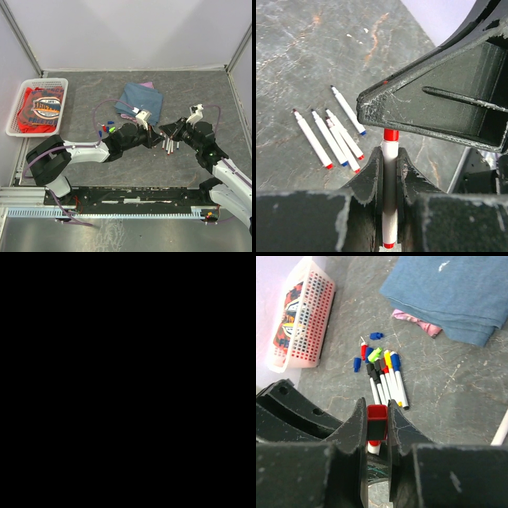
The pen seen at [390, 210] — depth?
(A) 12 cm
(B) 23 cm
=> (A)
Checking: how far is pixel [500, 86] from the pen seen at [390, 210]?
(A) 9 cm
(B) 20 cm
=> (A)
When you look at this photo, can you tell me which of the two, pixel [500, 86] or pixel [320, 116], is positioned farther away from the camera that took it?
(A) pixel [320, 116]
(B) pixel [500, 86]
=> (A)
Which is nearest the camera out of pixel [462, 94] and pixel [281, 188]?
(A) pixel [281, 188]
(B) pixel [462, 94]
=> (B)
Tell me: pixel [294, 111] or pixel [465, 29], which is nearer the camera?
(A) pixel [465, 29]
(B) pixel [294, 111]
=> (A)
